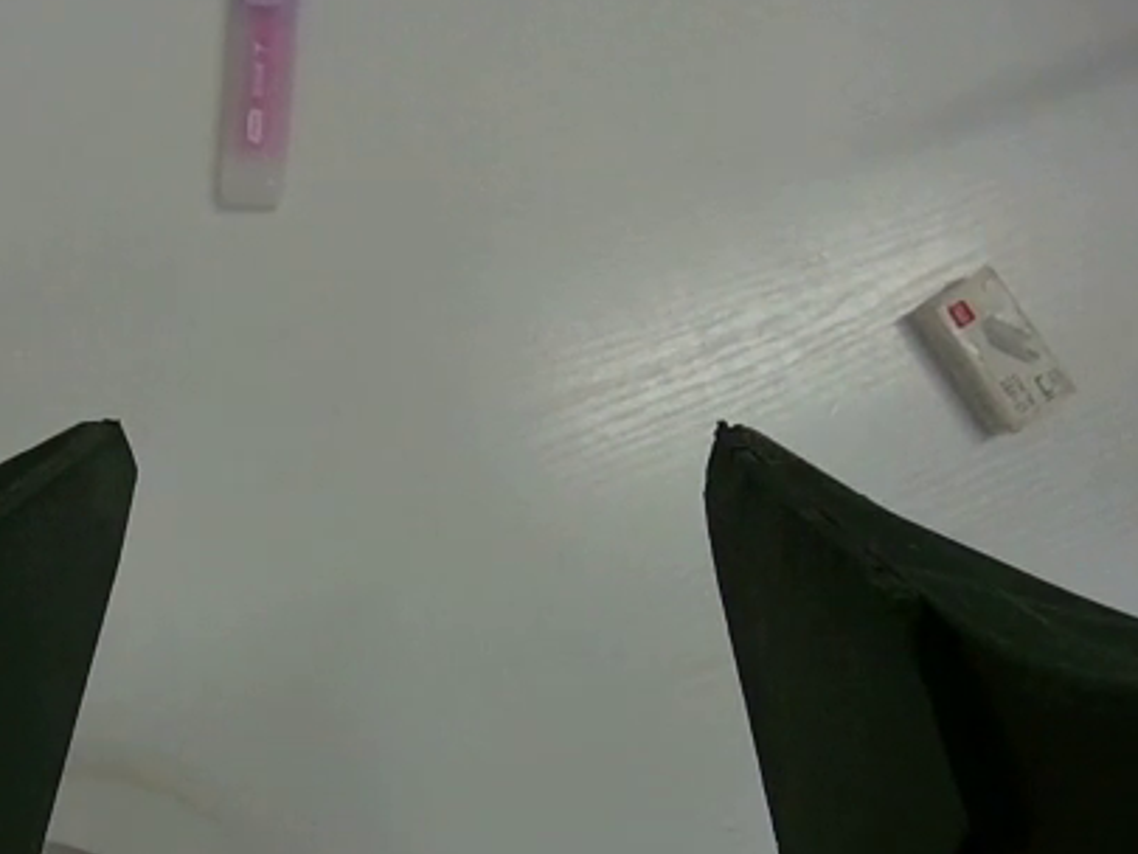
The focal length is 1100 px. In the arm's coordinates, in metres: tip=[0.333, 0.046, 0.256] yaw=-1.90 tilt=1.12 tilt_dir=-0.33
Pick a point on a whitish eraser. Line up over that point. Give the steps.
Whitish eraser: at (973, 327)
Spot straight below the gripper: (435, 537)
Offset right in the image ≈ 0.197 m
Offset up in the image ≈ 0.073 m
Image right, in the arm's axes = (cos(yaw), sin(yaw)) = (cos(-1.90), sin(-1.90)) = (-0.323, -0.946)
Image up, in the arm's axes = (-sin(yaw), cos(yaw)) = (0.946, -0.323)
Move = offset right × image right + offset up × image up = 0.197 × (-0.323, -0.946) + 0.073 × (0.946, -0.323) = (0.005, -0.210) m
Target = tip + move = (0.333, 0.046) + (0.005, -0.210) = (0.338, -0.164) m
Distance to move = √(0.005² + (-0.210)²) = 0.210 m
Lined up already (within 0.02 m)? 0.210 ≥ 0.02, so no
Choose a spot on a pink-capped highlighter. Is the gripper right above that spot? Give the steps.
Pink-capped highlighter: at (257, 116)
Spot straight below the gripper: (435, 537)
Offset right in the image ≈ -0.064 m
Offset up in the image ≈ 0.151 m
Image right, in the arm's axes = (cos(yaw), sin(yaw)) = (cos(-1.90), sin(-1.90)) = (-0.323, -0.946)
Image up, in the arm's axes = (-sin(yaw), cos(yaw)) = (0.946, -0.323)
Move = offset right × image right + offset up × image up = -0.064 × (-0.323, -0.946) + 0.151 × (0.946, -0.323) = (0.164, 0.012) m
Target = tip + move = (0.333, 0.046) + (0.164, 0.012) = (0.497, 0.058) m
Distance to move = √(0.164² + 0.012²) = 0.164 m
Lined up (within 0.02 m)? 0.164 ≥ 0.02, so no
